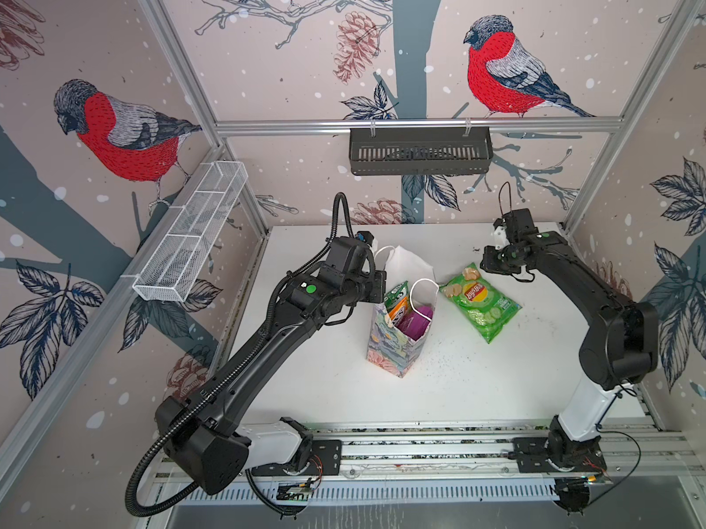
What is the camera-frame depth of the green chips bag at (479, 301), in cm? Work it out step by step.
True size: about 21.5 cm
Edge pixels: (452, 276), (506, 326)
Size in pixels = sqrt((506 - 452)^2 + (326 - 276)^2) = 74 px
Focal length: about 320 px
Depth = focal length * true size / size in pixels = 320 * 21.5 / 74 = 93.0 cm
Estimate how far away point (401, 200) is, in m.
1.197
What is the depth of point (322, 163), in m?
1.074
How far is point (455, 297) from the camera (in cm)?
96.3
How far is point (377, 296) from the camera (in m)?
0.657
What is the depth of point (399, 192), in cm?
116.7
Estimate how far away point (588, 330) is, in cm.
51.5
